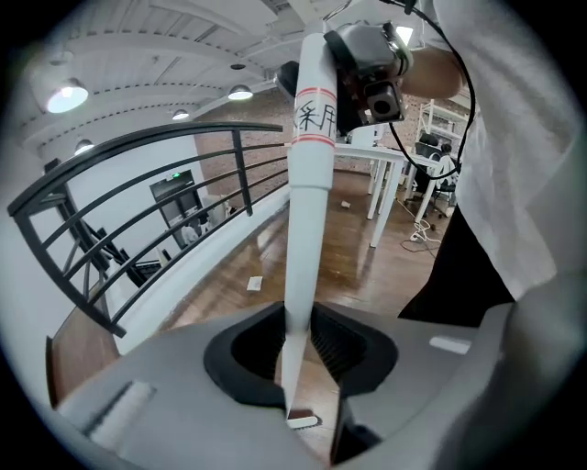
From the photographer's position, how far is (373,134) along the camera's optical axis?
73.5cm

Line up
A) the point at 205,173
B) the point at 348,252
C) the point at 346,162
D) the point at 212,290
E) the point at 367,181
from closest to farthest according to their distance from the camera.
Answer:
the point at 212,290
the point at 348,252
the point at 367,181
the point at 346,162
the point at 205,173

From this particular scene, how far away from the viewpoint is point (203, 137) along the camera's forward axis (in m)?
4.410

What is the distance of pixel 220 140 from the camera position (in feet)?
14.006

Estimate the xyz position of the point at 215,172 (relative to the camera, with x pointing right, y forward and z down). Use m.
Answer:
(-3.415, 5.186, -2.620)

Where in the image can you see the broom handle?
[307,184]

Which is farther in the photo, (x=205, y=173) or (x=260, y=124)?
(x=205, y=173)

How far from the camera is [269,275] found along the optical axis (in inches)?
36.24

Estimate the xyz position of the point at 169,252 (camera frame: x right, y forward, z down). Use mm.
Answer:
(-4782, 4155, 738)

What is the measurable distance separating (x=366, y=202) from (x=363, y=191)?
53.4 centimetres

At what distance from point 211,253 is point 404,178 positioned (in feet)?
10.918

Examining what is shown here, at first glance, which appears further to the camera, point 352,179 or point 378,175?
point 352,179

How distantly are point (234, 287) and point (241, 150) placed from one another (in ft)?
3.620

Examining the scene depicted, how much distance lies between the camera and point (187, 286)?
78.6 centimetres

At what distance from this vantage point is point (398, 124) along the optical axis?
2.303 metres

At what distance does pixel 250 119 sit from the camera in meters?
3.524

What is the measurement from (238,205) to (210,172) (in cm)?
203.0

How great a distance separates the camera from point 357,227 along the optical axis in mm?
1372
